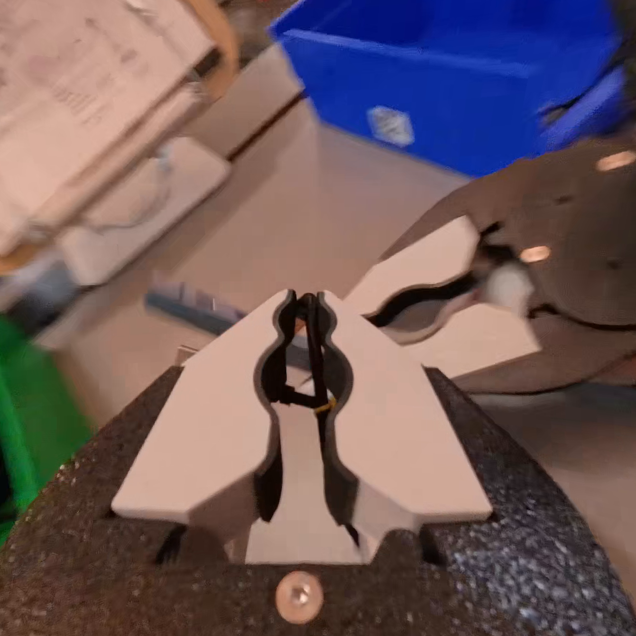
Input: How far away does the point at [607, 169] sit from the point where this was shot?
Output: The camera depth at the point at [607, 169] is 0.145 metres.
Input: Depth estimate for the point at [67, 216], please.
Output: The point at [67, 216] has a depth from the camera of 0.332 metres.
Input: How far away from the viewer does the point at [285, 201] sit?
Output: The point at [285, 201] lies at roughly 0.403 metres from the camera.
